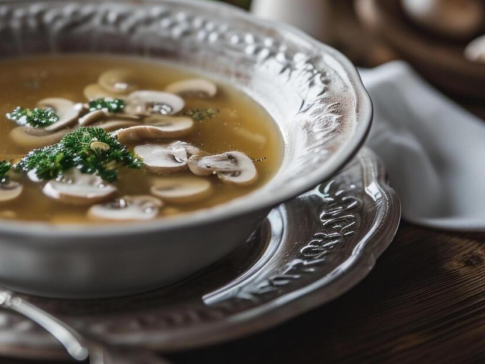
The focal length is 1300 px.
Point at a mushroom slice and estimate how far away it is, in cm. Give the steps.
Position in the image: (127, 209)
Endpoints: (87, 213), (162, 205)
Span in the image = √((162 − 87)² + (213 − 205)²) = 75 px
True span ≈ 2.8 cm
Depth = focal length × true span ÷ span in the image = 1300 × 2.8 ÷ 75 = 48.5 cm
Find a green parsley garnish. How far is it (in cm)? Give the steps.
Position in the image: (80, 155)
Endpoints: (15, 165), (137, 155)
Span in the image = √((137 − 15)² + (165 − 155)²) = 122 px
True span ≈ 4.8 cm
Depth = focal length × true span ÷ span in the image = 1300 × 4.8 ÷ 122 = 51.1 cm
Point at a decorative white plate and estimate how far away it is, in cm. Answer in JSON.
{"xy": [151, 321], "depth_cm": 45.0}
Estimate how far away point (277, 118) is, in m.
0.554
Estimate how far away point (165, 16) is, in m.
0.603
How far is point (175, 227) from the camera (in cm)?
42.8
